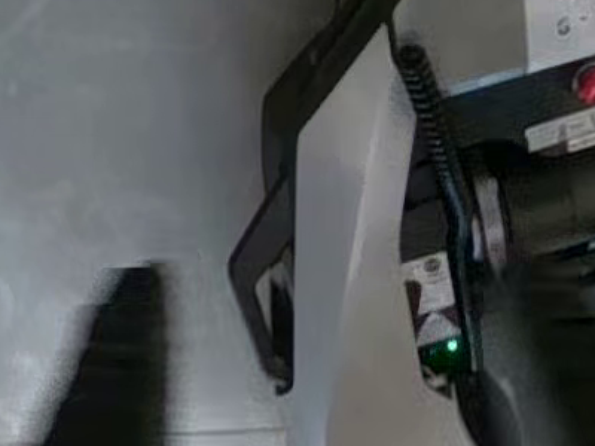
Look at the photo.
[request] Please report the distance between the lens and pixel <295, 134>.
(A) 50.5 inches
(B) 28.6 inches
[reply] B
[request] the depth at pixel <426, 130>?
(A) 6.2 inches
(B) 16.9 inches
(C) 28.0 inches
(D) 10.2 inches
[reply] C
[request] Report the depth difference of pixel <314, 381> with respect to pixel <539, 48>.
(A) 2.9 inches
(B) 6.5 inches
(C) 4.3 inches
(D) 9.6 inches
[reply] B
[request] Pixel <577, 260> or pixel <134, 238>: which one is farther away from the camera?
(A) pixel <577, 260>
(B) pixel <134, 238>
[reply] B
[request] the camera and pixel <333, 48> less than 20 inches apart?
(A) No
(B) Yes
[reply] A
